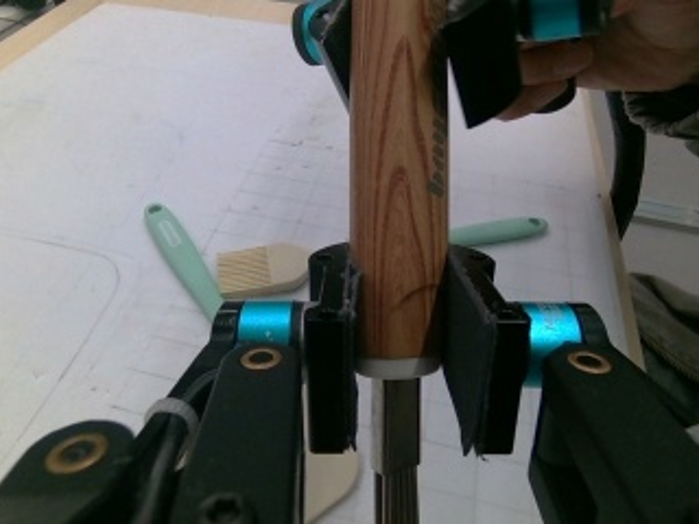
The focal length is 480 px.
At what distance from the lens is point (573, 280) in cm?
27.5

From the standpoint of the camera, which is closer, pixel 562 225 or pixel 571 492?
pixel 571 492

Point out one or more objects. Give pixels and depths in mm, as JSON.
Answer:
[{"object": "metal collar", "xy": [394, 367], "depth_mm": 88}]

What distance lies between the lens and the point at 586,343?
0.074 meters

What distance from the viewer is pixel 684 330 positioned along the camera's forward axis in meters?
0.347

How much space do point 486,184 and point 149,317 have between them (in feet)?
0.759

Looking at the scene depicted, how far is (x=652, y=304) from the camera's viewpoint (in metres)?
0.376

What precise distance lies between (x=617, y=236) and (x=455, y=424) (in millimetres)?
173

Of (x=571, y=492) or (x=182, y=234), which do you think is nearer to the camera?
(x=571, y=492)

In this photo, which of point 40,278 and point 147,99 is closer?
point 40,278

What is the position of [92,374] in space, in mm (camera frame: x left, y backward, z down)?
(125, -230, 55)

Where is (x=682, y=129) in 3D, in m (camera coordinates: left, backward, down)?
(-0.154, -0.216, -0.061)

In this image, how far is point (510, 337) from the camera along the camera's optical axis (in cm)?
7.1

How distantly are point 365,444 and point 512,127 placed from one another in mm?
279

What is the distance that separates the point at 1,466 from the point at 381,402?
0.659 ft

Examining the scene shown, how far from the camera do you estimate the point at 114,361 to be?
235mm

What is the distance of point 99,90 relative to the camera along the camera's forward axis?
0.397 meters

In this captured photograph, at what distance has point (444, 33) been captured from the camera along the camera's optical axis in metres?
0.107
